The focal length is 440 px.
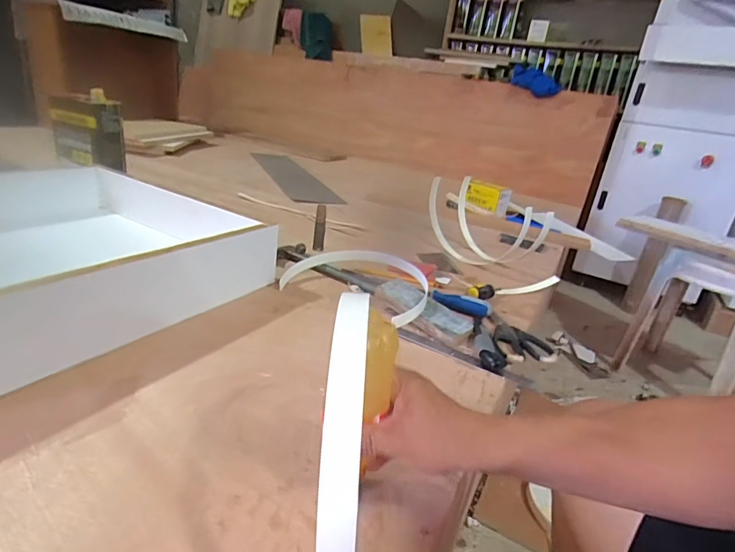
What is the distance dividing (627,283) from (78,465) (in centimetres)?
200.7

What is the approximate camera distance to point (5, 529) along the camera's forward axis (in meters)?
0.352

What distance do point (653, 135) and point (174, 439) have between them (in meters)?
1.909

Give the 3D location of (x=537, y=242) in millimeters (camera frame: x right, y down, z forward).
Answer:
(482, -95, 1252)

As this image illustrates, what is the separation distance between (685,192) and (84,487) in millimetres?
2042

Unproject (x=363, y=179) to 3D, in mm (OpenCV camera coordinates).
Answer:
(-18, -443, 2036)

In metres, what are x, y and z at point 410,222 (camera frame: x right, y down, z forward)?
(0.128, -0.162, 1.324)

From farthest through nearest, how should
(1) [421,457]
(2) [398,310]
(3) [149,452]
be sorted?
(2) [398,310] → (3) [149,452] → (1) [421,457]

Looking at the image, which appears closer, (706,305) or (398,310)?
(398,310)

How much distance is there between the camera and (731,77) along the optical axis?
1.531 meters

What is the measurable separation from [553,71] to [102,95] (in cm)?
201.9

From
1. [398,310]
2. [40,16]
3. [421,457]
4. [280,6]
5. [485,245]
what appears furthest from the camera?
[280,6]

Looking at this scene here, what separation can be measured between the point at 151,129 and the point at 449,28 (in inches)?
58.82

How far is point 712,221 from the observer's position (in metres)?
1.725

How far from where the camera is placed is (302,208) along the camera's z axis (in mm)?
1301

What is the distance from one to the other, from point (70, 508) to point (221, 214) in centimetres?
54.0

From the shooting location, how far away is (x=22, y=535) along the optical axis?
13.78 inches

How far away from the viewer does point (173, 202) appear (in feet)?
2.881

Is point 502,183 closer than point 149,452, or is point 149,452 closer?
point 149,452

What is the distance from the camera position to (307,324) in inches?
27.44

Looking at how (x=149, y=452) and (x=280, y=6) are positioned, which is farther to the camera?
(x=280, y=6)

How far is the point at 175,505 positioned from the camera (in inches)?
15.36

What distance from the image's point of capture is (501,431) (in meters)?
0.363
